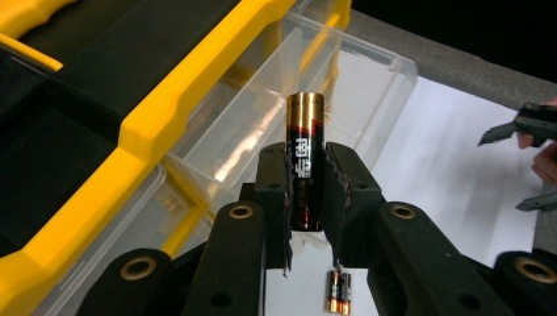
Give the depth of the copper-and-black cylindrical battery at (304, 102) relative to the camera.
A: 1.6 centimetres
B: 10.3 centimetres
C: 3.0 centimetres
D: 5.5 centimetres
B
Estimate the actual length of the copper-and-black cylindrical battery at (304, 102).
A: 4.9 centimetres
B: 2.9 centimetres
A
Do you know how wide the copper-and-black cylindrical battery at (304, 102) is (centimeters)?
1.1 centimetres
